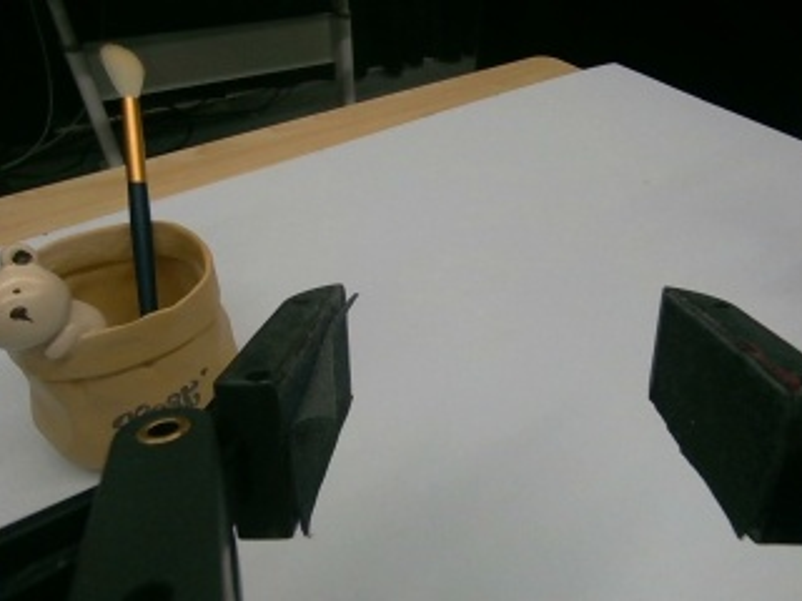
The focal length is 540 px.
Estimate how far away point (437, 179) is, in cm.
42.0
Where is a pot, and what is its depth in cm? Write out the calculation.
Location: (129, 359)
Endpoints: (28, 246), (177, 394)
Apparent span = sqrt((177 - 28)^2 + (394 - 246)^2) = 210 px
True span ≈ 7.5 cm
Distance from the camera = focal length * true span / apparent span = 540 * 7.5 / 210 = 19.3 cm
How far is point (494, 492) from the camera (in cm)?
23.5
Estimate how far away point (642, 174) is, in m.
0.450
